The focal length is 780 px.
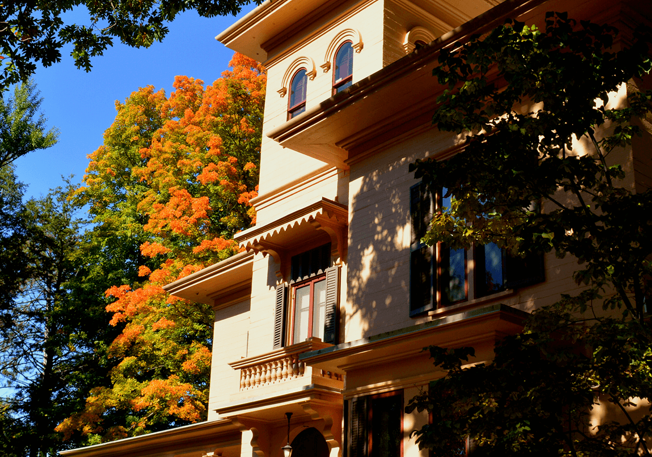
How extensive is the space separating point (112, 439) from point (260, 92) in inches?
527

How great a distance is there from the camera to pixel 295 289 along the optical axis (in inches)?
612

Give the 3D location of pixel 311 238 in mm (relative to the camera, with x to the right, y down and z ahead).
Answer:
(-283, 200, 15374)

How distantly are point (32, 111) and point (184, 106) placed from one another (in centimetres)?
732

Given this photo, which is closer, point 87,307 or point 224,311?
point 224,311

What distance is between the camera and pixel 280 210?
54.7ft

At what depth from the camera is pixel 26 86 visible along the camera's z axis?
105ft

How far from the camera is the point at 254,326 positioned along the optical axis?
16533 mm

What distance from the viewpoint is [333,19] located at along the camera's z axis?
1690 cm

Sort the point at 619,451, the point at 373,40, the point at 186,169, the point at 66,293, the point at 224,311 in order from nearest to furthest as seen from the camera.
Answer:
the point at 619,451
the point at 373,40
the point at 224,311
the point at 186,169
the point at 66,293

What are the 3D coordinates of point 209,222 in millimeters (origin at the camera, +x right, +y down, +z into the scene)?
(-3923, -214, 25960)

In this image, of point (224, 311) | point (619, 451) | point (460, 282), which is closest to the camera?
point (619, 451)

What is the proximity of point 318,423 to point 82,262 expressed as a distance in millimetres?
20354

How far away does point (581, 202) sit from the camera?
7391mm

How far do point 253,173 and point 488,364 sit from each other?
65.6ft

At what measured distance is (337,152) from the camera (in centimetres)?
1447

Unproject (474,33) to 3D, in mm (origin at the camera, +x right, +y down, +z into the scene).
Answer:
(2123, -2804, 11504)

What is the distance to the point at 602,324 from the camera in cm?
714

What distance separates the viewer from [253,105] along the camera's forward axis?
91.3 ft

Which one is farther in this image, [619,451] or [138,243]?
[138,243]

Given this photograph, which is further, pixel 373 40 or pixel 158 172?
pixel 158 172

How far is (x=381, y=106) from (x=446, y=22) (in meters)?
5.13

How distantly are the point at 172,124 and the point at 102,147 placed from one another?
5.26 meters
